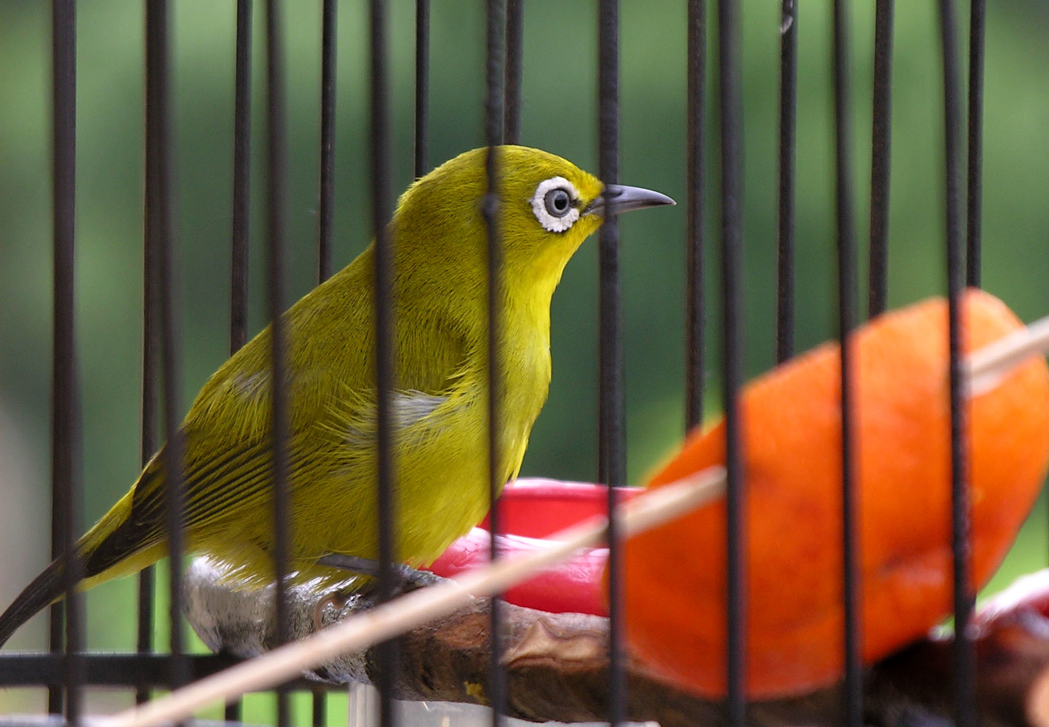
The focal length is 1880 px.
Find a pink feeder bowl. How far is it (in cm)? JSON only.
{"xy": [530, 532], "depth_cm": 25.6}
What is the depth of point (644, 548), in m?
0.18
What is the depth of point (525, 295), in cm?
29.2
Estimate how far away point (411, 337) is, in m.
0.28
